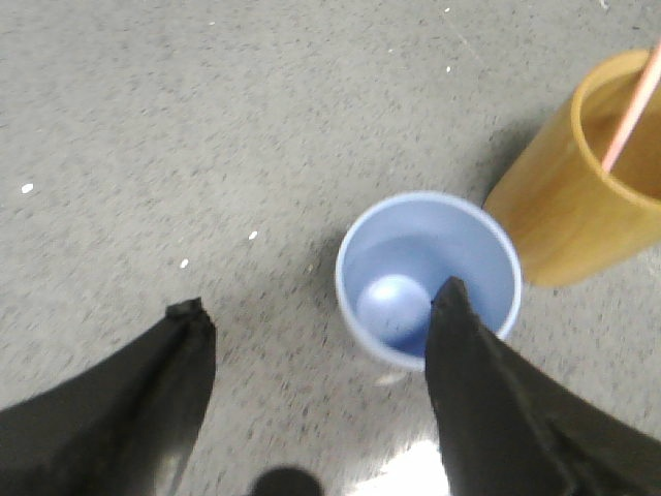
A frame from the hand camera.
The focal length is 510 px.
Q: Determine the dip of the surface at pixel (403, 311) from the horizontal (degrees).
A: 1
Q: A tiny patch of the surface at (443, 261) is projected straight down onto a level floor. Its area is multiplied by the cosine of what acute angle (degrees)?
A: 86
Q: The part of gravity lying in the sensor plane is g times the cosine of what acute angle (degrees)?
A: 73
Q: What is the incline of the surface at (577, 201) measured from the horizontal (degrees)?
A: 90
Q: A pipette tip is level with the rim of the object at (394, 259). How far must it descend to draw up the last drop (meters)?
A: 0.101
